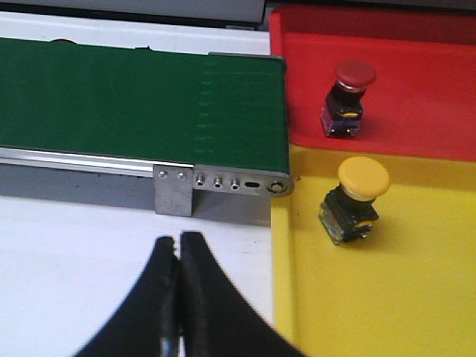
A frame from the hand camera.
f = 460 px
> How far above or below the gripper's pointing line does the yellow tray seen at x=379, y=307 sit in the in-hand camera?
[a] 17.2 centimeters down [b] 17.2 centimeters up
[a]
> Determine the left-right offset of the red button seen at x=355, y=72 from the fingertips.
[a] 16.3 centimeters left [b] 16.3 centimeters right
[b]
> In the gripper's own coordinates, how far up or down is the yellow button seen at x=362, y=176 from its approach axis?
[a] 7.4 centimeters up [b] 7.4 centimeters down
[b]
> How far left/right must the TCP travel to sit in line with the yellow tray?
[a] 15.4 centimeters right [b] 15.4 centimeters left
[a]
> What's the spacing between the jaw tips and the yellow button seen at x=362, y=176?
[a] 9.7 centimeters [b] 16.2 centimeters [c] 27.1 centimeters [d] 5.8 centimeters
[c]
